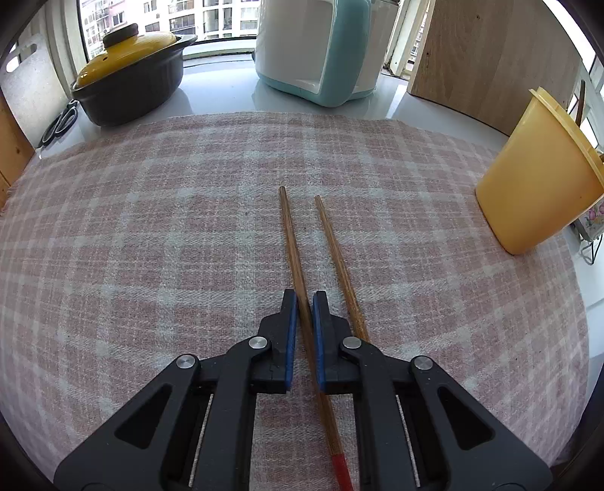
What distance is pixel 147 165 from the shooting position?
0.162 metres

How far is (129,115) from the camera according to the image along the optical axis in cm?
18.9

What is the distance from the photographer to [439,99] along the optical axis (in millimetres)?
306

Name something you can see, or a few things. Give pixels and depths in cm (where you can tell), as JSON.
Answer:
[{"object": "yellow utensil holder", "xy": [536, 181]}, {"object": "white-and-teal cooker", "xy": [317, 49], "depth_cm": 16.9}, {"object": "yellow lid", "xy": [136, 48]}, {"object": "pink checked cloth", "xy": [151, 246], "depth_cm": 13.1}, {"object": "tabletop", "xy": [381, 102], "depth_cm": 26.5}]

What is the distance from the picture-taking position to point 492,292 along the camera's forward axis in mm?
143

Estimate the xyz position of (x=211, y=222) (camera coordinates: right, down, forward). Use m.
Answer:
(-0.060, -0.010, 0.144)

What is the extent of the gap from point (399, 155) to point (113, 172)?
0.899 feet

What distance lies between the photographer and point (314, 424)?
94 mm

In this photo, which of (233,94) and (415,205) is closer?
(415,205)

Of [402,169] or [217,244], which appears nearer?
[217,244]

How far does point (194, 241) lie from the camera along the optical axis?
0.137 meters

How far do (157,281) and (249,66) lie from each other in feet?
1.110

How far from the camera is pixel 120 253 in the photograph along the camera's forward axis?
124 mm

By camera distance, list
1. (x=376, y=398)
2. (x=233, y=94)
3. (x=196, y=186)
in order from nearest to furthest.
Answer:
1. (x=376, y=398)
2. (x=196, y=186)
3. (x=233, y=94)

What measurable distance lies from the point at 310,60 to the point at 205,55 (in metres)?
0.262

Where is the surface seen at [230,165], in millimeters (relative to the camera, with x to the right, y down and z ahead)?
(-56, -57, 169)

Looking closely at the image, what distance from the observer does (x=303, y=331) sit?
0.116m

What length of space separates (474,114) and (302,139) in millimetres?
395
